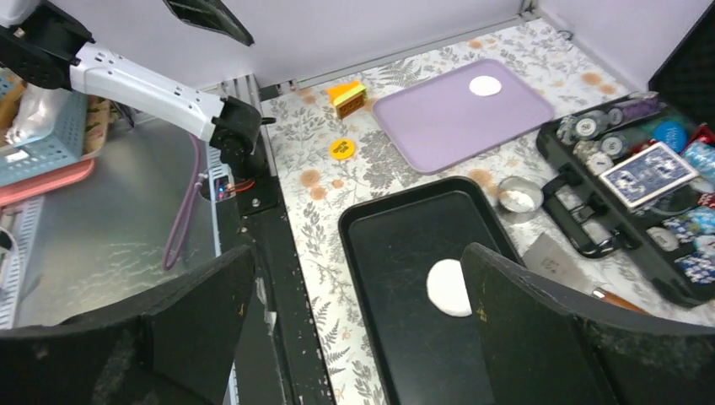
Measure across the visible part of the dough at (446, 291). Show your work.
Real size ≈ 7.8 cm
Endpoints: (439, 260), (452, 315)
Size in the image = √((452 − 439)² + (315 − 260)²) = 57 px
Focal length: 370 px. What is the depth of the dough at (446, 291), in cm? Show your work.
Distance from the camera = focal length × real size / size in the image = 370 × 7.8 / 57 = 50.6 cm
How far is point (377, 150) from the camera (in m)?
0.70
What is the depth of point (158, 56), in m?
0.78
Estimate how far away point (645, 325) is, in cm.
6.6
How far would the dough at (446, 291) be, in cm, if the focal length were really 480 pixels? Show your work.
Distance from the camera = focal length × real size / size in the image = 480 × 7.8 / 57 = 65.7 cm
